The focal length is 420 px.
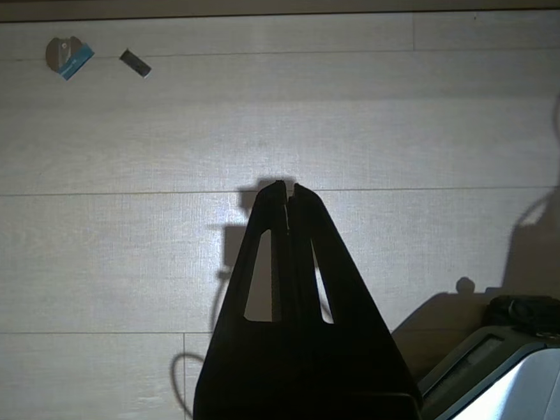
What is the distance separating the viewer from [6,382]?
1.848ft

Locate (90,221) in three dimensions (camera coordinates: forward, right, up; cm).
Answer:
(57.4, -26.8, -1.7)

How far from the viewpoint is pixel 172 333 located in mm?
573

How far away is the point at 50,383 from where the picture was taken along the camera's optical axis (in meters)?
0.565

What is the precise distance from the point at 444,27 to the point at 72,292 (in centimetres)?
64.5

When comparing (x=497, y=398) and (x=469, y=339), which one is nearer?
(x=497, y=398)

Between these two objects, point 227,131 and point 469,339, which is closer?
point 469,339

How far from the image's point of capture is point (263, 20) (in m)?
0.595

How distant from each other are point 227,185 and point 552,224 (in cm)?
45.5

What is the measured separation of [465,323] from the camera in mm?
593

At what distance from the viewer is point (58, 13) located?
0.554m

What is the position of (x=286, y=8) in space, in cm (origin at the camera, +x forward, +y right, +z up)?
(57.6, 0.8, 27.6)

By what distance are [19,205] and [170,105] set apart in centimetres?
26.0

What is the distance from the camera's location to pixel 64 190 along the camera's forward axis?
1.884ft

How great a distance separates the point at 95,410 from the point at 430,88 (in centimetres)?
65.6

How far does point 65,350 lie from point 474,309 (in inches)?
22.72

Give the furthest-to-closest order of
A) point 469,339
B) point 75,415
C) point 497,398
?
point 75,415
point 469,339
point 497,398

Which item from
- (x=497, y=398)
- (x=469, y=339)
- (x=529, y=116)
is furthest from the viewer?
(x=529, y=116)

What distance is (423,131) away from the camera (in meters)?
0.600

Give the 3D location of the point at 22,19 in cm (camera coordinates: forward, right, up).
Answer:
(56.4, -36.4, 26.9)

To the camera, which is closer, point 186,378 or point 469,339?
point 469,339

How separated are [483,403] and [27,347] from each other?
0.569 meters

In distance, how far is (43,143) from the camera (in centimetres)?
57.5
